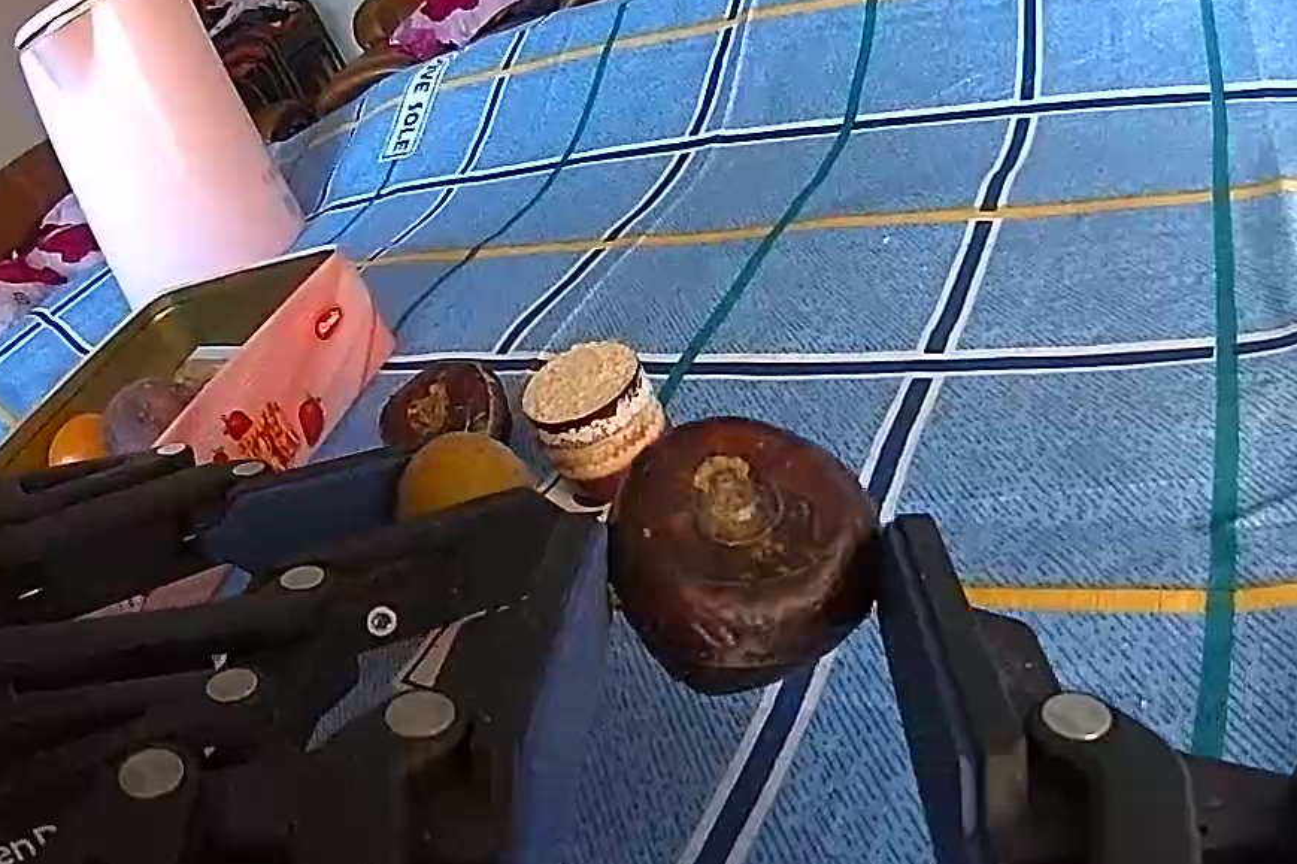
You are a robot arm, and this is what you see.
**If some code reports x(the pink kettle) > x(the dark brown round fruit at pixel x=742, y=548) for this photo, which way across the image, left or right, does its x-axis run?**
left

**Which word wrongly describes where the dark brown round fruit at pixel x=742, y=548 is relative to the pink kettle, right or left?**
left

**Is the left half of the image free of the part of the tin at pixel x=278, y=343?**
no

